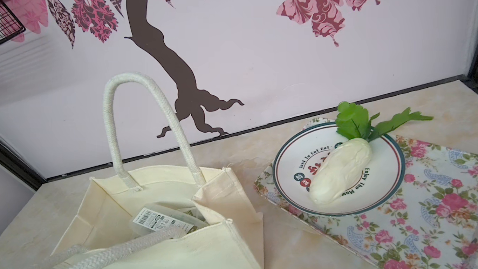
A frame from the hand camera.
Input: Dragging the white radish at (339, 174) to the left in the image: toward the centre or away from the centre?
Output: toward the centre
Input: Tapping the white radish at (339, 174) on its right edge sends it which way, toward the centre or away from the centre of the image?
Output: toward the centre
